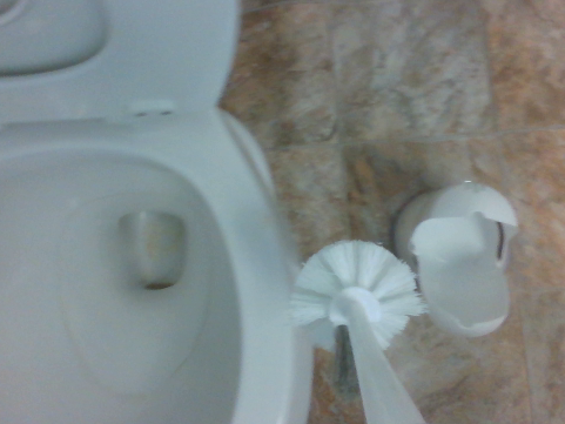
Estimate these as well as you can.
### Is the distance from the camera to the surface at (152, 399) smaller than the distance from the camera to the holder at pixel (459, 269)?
yes

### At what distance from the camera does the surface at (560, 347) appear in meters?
0.868 m

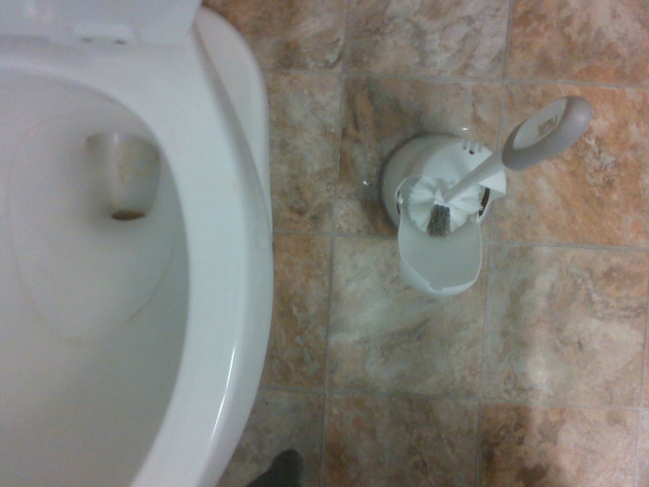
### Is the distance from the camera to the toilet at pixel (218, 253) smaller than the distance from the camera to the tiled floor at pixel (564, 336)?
yes

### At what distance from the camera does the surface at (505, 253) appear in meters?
0.777 m

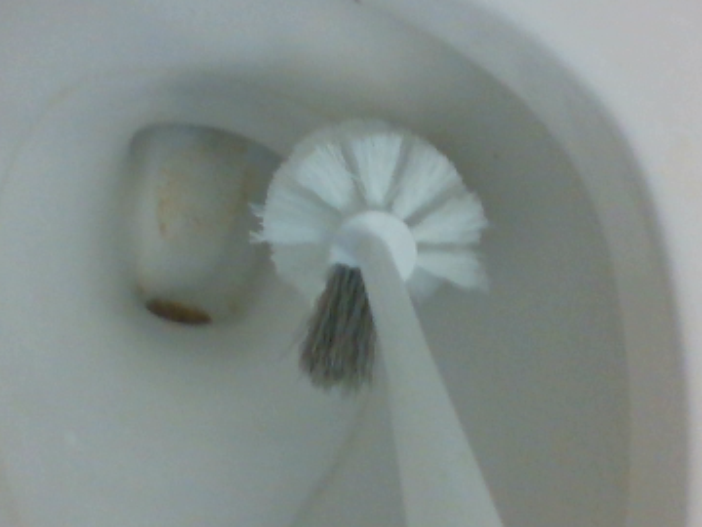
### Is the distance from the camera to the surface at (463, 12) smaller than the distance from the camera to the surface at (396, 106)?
yes

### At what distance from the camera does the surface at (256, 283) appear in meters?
0.550 m

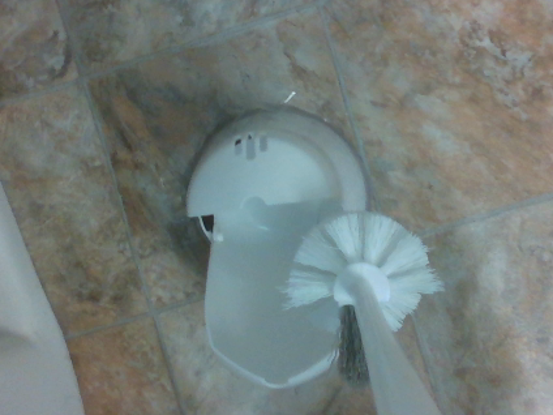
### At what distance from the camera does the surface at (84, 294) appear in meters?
0.643 m

